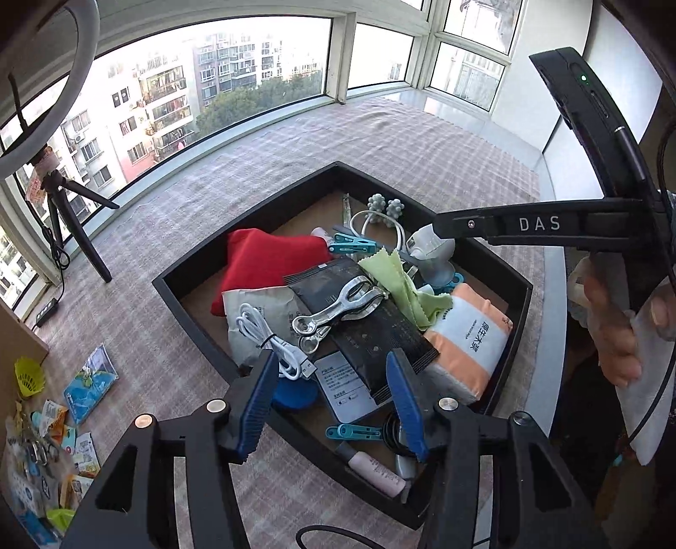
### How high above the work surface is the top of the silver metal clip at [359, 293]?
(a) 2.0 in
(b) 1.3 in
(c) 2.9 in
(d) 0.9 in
(c)

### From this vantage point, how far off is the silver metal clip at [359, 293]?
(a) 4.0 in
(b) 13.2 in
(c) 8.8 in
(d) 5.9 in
(c)

